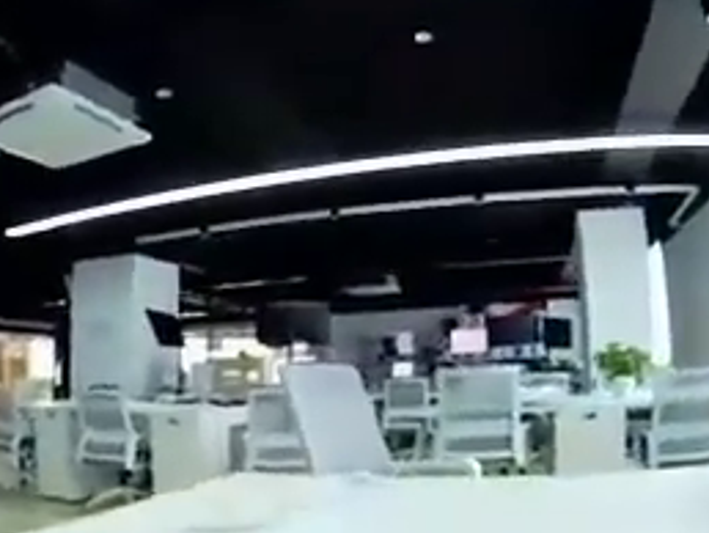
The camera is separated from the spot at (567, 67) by 11.0 feet.
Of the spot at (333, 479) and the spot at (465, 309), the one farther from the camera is the spot at (465, 309).
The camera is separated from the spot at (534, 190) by 16.7 feet.
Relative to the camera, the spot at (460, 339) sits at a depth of 17.3 feet.
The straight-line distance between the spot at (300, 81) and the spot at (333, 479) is 9.6 feet.
